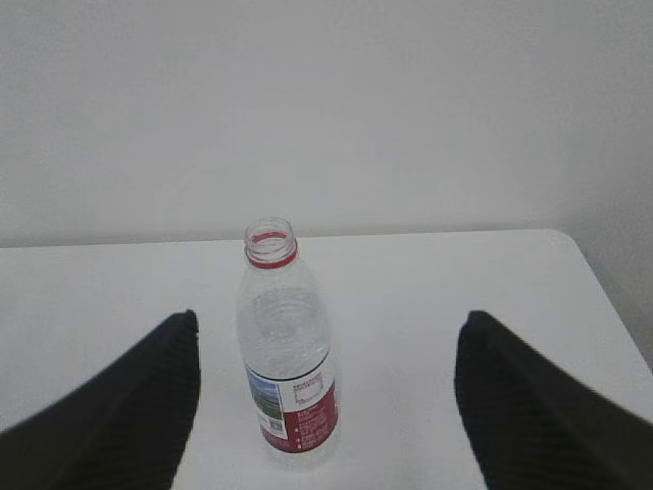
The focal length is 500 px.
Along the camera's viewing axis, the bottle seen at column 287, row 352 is 32 centimeters out.
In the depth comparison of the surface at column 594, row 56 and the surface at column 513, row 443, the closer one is the surface at column 513, row 443.
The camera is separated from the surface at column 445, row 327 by 51 centimeters.
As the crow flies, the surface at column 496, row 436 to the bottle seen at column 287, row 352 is 24 centimeters.
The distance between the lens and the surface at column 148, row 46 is 50 centimeters.
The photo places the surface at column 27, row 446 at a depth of 7 centimeters.
